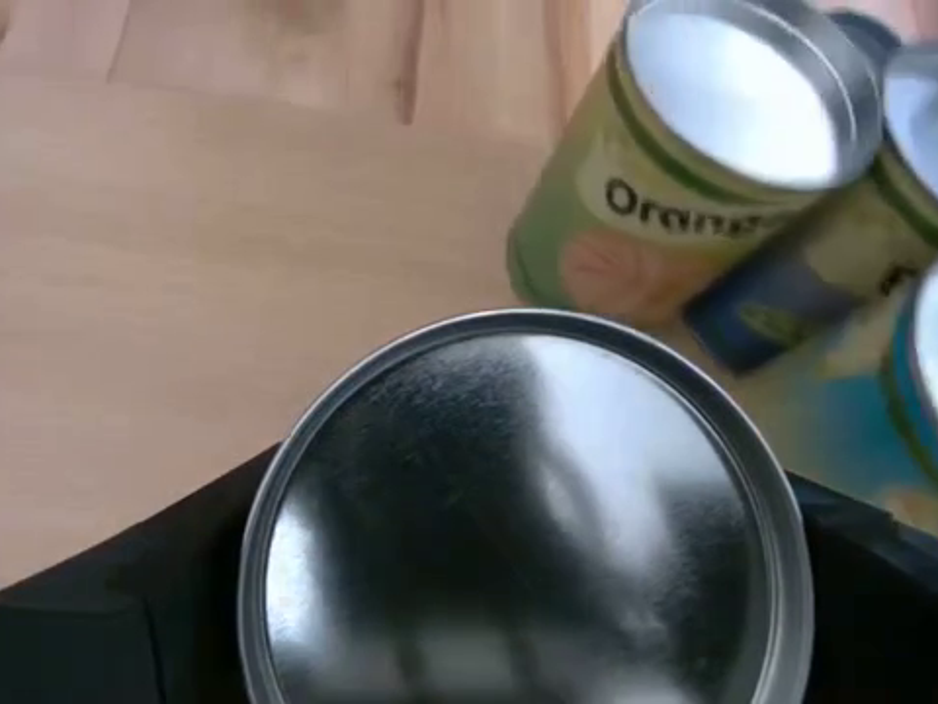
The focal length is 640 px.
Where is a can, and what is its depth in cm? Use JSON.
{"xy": [727, 118], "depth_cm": 14.8}
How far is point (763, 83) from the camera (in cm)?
15.4
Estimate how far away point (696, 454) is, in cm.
7.8
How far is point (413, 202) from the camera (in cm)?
23.7
